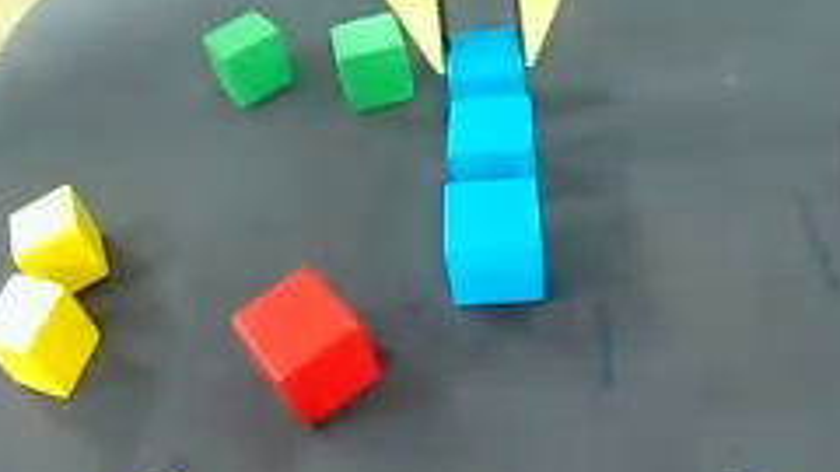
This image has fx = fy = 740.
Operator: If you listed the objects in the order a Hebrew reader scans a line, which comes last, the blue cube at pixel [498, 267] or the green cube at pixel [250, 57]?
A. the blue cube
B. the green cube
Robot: B.
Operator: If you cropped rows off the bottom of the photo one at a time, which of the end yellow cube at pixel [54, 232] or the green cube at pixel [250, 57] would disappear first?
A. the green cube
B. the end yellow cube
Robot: B.
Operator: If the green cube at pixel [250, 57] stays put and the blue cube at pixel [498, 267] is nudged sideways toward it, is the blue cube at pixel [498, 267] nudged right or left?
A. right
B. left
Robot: B.
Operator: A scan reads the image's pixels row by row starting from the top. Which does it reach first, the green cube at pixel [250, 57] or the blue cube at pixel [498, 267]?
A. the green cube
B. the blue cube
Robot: A.
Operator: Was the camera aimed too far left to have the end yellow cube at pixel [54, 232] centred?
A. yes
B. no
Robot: B.
